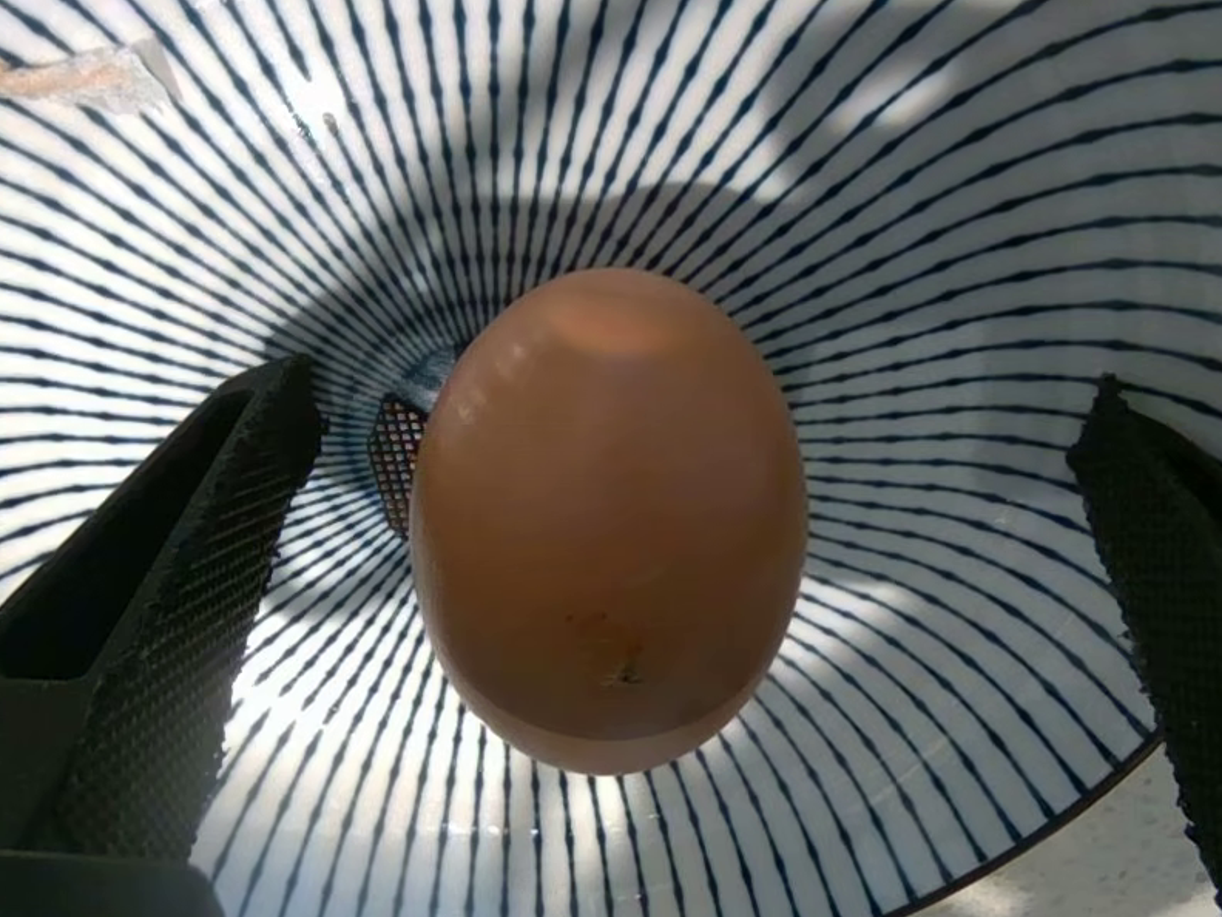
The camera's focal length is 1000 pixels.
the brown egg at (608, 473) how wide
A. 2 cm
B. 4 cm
B.

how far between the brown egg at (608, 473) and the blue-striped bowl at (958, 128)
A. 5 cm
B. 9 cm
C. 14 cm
A.

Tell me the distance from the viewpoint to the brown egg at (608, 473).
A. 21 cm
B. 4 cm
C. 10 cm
C.

